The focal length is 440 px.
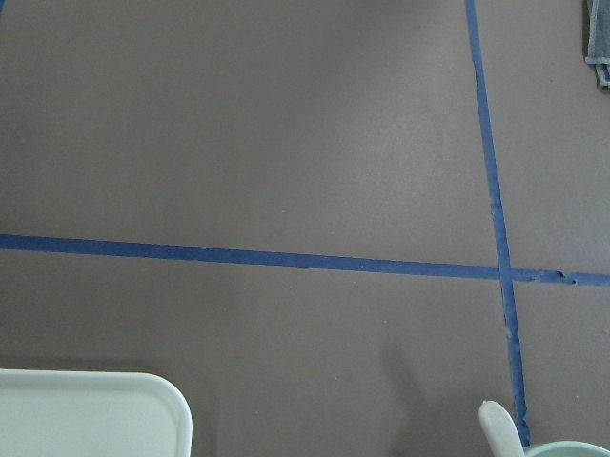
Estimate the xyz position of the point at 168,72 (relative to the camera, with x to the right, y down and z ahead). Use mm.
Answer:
(-106, -122, 342)

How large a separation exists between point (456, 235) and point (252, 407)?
195 millimetres

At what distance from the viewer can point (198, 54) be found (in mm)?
351

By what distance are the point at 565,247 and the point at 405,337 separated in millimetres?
158

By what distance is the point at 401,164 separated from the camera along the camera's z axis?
0.353m

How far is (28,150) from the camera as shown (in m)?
0.306

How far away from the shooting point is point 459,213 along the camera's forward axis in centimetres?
34.9

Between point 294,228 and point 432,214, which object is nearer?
point 294,228

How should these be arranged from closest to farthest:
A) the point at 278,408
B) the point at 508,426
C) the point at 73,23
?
the point at 508,426 → the point at 278,408 → the point at 73,23

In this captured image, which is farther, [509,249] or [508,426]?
[509,249]

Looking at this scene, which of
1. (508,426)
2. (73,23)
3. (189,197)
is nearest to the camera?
(508,426)

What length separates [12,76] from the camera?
32.0 cm

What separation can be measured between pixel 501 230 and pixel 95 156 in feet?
1.018

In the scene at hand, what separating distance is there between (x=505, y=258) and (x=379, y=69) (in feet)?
0.610

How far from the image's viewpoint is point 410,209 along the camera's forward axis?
343mm

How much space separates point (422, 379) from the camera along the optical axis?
306mm

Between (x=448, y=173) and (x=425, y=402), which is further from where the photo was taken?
(x=448, y=173)

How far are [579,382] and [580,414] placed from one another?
23 millimetres

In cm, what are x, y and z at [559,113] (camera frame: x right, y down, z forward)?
(22.8, -10.5, 39.6)

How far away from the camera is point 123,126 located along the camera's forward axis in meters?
0.323

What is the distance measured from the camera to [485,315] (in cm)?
32.8

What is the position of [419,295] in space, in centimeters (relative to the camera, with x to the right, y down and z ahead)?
(8.3, 4.7, 32.4)

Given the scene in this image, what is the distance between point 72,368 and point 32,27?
0.256m
